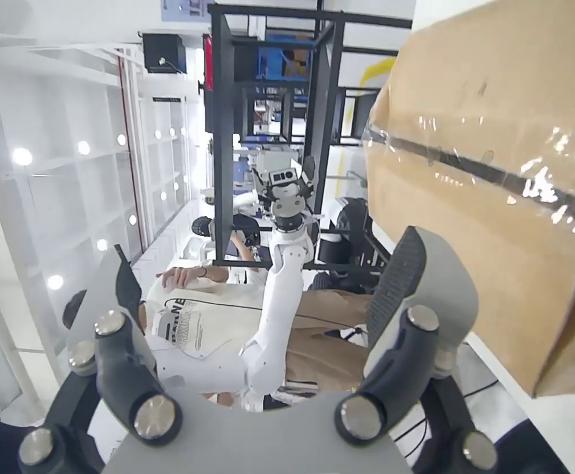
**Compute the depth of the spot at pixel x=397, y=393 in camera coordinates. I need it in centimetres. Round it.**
7 cm

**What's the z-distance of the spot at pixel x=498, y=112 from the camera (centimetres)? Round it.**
20 cm

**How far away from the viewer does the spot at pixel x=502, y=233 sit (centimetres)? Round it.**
20 cm

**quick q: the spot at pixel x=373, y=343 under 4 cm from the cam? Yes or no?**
no

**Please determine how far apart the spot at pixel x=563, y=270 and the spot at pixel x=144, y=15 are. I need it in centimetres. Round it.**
400 cm

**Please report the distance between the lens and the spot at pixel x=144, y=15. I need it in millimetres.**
2752 mm

